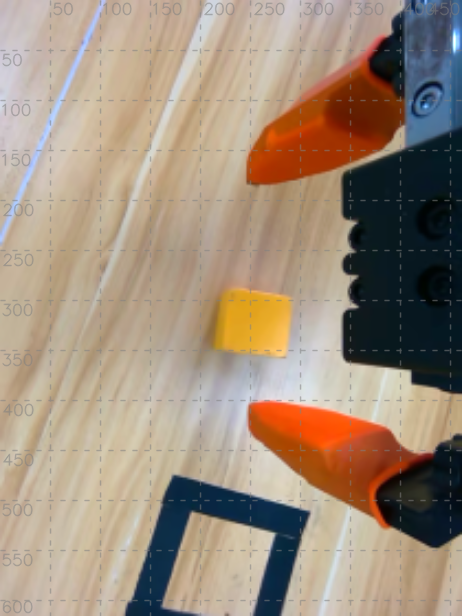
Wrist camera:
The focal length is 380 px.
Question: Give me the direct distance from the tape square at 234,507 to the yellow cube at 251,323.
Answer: 13.1 centimeters

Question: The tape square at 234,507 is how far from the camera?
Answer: 25.8 centimeters

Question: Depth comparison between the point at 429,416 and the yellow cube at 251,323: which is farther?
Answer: the point at 429,416

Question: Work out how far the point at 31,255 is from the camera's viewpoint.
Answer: 24.3 centimeters

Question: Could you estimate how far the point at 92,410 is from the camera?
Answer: 24.4 centimeters

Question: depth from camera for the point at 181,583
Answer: 24.7 centimeters

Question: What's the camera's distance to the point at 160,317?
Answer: 25.7 centimeters

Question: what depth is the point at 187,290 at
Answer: 26.2 centimeters

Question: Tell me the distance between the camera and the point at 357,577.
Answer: 27.1 centimeters

